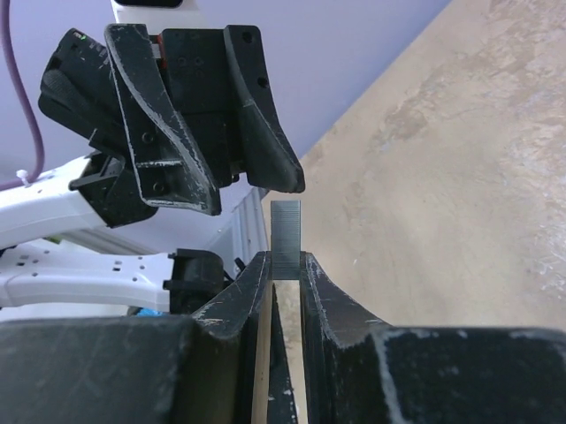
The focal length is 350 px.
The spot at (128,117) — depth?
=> I'd estimate 19.6 cm.
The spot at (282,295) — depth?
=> I'd estimate 51.5 cm.
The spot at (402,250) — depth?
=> I'd estimate 38.7 cm.
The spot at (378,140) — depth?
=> I'd estimate 50.8 cm.
